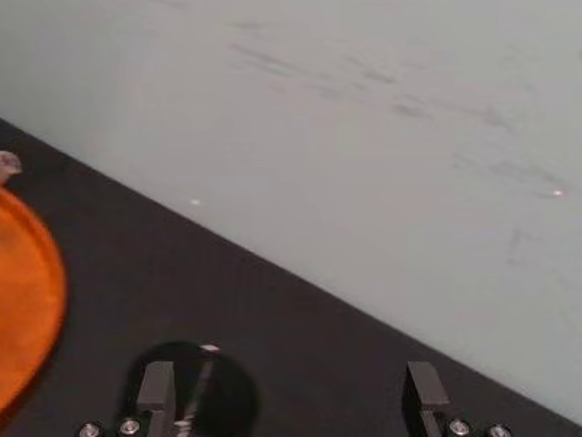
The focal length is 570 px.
> Find the depth of the spot at pixel (66, 315).
[A] 37.1 cm
[B] 60.7 cm
[A]
> Length of the straight line joining the spot at pixel (343, 404) and the spot at pixel (574, 128)?
[A] 120.1 cm
[B] 24.6 cm
[C] 41.7 cm
[D] 70.8 cm
[B]
> The spot at pixel (343, 404) — depth?
[A] 38.6 cm
[B] 23.5 cm
[A]
> Estimate depth: the spot at pixel (574, 128).
[A] 39.8 cm
[B] 191.7 cm
[C] 18.1 cm
[D] 87.3 cm
[A]
> Estimate how far from the lens the spot at pixel (291, 212) is.
[A] 27.5 cm
[B] 15.2 cm
[C] 49.8 cm
[D] 90.2 cm
[C]
